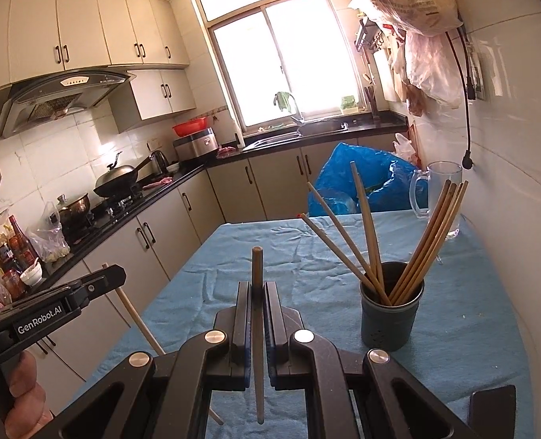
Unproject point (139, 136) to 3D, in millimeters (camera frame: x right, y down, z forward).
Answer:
(-1106, -724, 1780)

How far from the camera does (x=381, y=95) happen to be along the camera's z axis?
61.40 inches

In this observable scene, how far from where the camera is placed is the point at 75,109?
45.44 inches

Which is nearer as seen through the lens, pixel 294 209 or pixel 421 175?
pixel 421 175

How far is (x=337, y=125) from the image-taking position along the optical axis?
59.89 inches

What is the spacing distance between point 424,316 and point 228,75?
2.33 meters

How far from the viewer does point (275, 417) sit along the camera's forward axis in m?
0.22

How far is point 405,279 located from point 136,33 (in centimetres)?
212.8

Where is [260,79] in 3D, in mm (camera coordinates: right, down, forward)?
(-65, -1258, 1930)

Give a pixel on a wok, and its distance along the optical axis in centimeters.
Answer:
(119, 181), 121.6 centimeters

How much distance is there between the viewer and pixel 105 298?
890mm

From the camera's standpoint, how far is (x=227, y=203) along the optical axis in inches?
73.32

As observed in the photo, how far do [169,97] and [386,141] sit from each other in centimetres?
169.3

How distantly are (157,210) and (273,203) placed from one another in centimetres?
81.1

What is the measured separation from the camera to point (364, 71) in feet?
5.04

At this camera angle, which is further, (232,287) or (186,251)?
(186,251)

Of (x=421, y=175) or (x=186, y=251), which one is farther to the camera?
(x=186, y=251)

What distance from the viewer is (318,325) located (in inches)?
13.61
